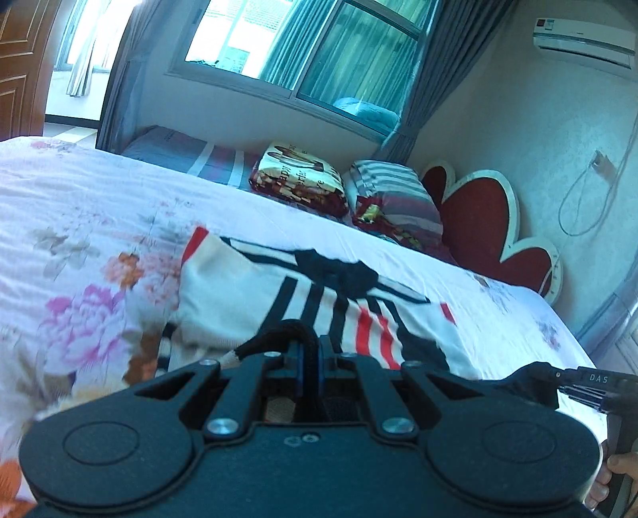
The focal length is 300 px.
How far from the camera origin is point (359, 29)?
238.6 centimetres

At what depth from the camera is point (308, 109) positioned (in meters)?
1.74

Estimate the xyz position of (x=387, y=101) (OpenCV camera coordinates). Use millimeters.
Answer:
(875, -1933, 2910)

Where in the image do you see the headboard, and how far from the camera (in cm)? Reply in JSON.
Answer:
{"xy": [479, 223], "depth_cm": 154.6}

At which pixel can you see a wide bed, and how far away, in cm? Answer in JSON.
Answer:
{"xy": [100, 191], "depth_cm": 38.6}

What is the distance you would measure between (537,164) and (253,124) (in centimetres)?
176.5

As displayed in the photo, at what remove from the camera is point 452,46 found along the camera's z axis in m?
1.48

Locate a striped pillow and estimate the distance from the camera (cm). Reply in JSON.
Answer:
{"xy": [395, 191], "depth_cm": 154.4}

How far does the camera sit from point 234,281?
349mm

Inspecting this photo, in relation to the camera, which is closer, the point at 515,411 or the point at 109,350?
the point at 515,411

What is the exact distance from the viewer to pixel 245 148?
1787 millimetres

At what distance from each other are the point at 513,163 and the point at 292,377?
76.44 inches

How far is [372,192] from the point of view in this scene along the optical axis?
1597 mm

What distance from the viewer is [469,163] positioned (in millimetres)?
1765

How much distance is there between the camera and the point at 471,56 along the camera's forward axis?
5.025ft

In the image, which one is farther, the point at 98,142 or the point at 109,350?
the point at 98,142

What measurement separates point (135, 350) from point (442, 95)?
229.6 cm

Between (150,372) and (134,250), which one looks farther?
(134,250)

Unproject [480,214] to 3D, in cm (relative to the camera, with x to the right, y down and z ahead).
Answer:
(101.3, -33.5, 154.7)

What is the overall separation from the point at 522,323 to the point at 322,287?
677 millimetres
